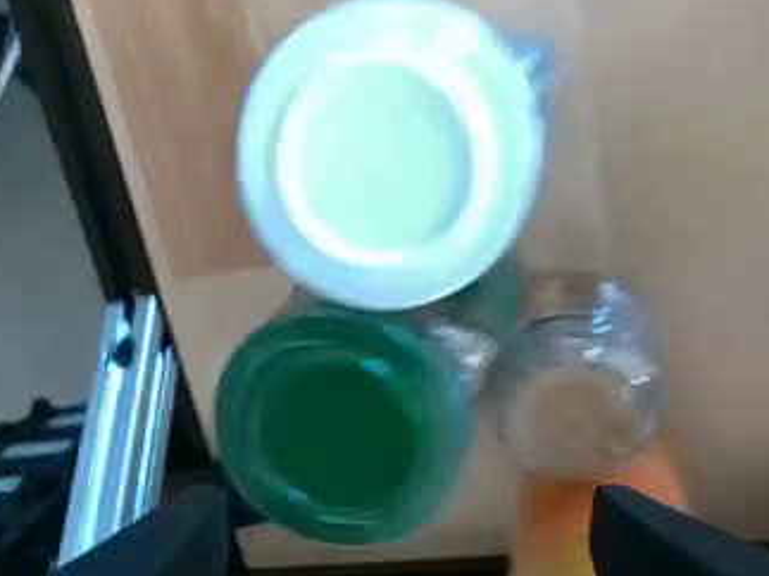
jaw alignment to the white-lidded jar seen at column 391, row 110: 0.3cm to the left, 5.4cm up.
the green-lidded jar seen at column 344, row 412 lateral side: Left.
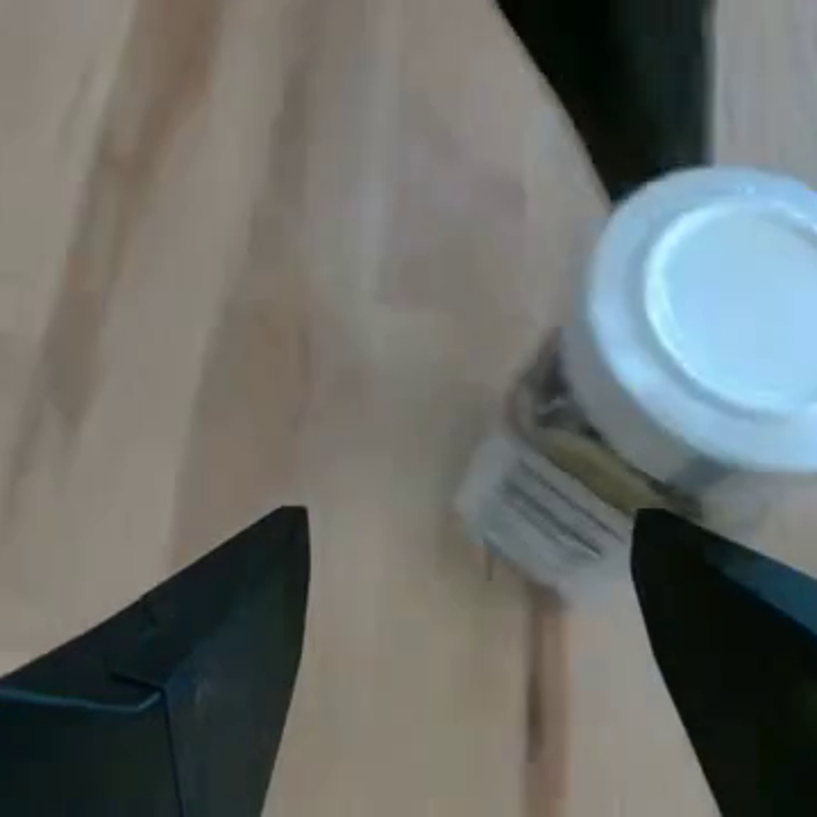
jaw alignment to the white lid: 3.3cm to the right, 3.2cm up.
